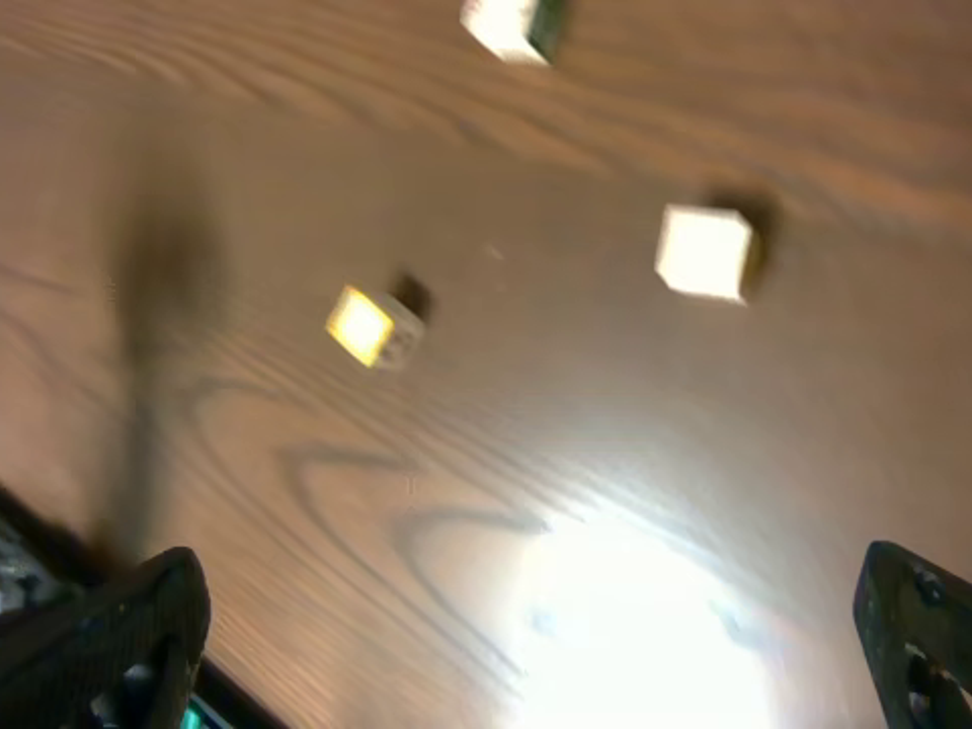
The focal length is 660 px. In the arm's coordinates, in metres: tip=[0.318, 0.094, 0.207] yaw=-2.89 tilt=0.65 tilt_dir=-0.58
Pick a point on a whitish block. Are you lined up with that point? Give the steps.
Whitish block: at (707, 233)
Spot straight below the gripper: (746, 458)
Gap right in the picture ≈ -0.010 m
Gap up in the picture ≈ 0.094 m
Picture right, in the arm's axes = (cos(yaw), sin(yaw)) = (cos(-2.89), sin(-2.89)) = (-0.969, -0.249)
Picture up, in the arm's axes = (-sin(yaw), cos(yaw)) = (0.249, -0.969)
Move = gap right × picture right + gap up × picture up = -0.010 × (-0.969, -0.249) + 0.094 × (0.249, -0.969) = (0.033, -0.089) m
Goal = tip + move = (0.318, 0.094) + (0.033, -0.089) = (0.351, 0.005) m
Length of the move = √(0.033² + (-0.089)²) = 0.095 m
Lined up (within 0.02 m)? 0.095 ≥ 0.02, so no
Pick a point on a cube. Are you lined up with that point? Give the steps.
Cube: at (377, 331)
Spot straight below the gripper: (746, 458)
Gap right in the picture ≈ -0.183 m
Gap up in the picture ≈ 0.060 m
Picture right, in the arm's axes = (cos(yaw), sin(yaw)) = (cos(-2.89), sin(-2.89)) = (-0.969, -0.249)
Picture up, in the arm's axes = (-sin(yaw), cos(yaw)) = (0.249, -0.969)
Move = gap right × picture right + gap up × picture up = -0.183 × (-0.969, -0.249) + 0.060 × (0.249, -0.969) = (0.192, -0.013) m
Goal = tip + move = (0.318, 0.094) + (0.192, -0.013) = (0.510, 0.081) m
Length of the move = √(0.192² + (-0.013)²) = 0.192 m
Lined up (within 0.02 m)? 0.192 ≥ 0.02, so no
